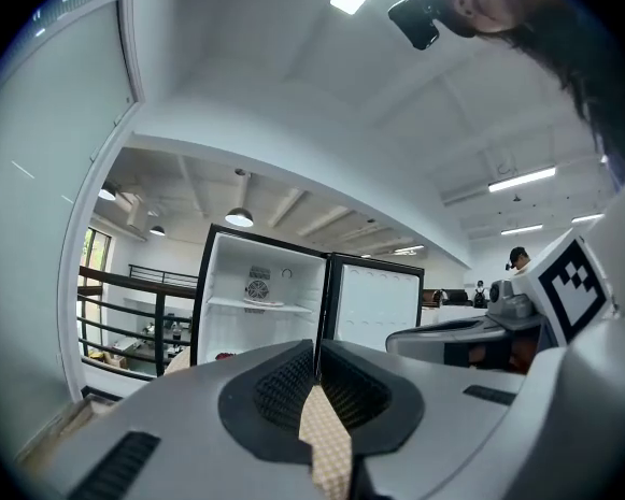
What's the distance from my viewpoint to the spot at (383, 130)?
A. 1.1 metres
B. 2.2 metres
B.
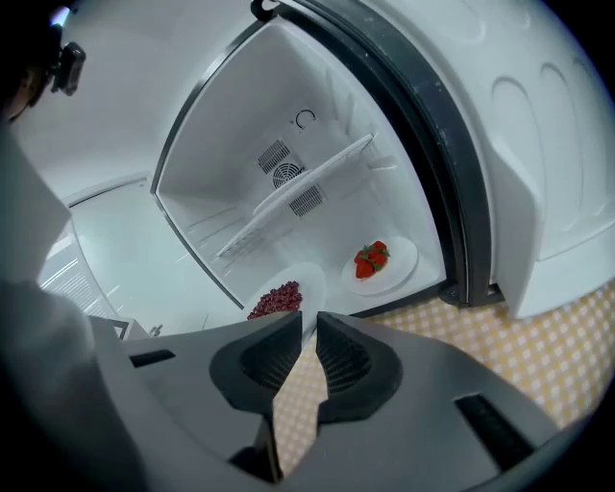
What's the distance from my viewpoint to the spot at (400, 192)?
A. 0.3 metres
B. 0.2 metres
B.
